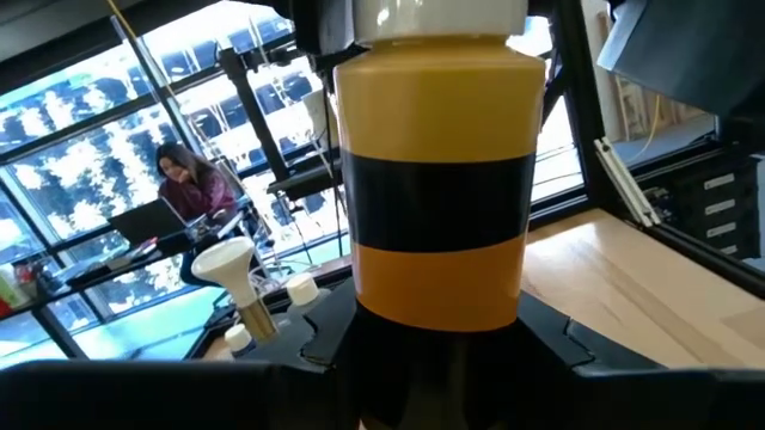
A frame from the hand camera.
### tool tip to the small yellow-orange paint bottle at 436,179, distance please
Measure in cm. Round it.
Approximately 6 centimetres.

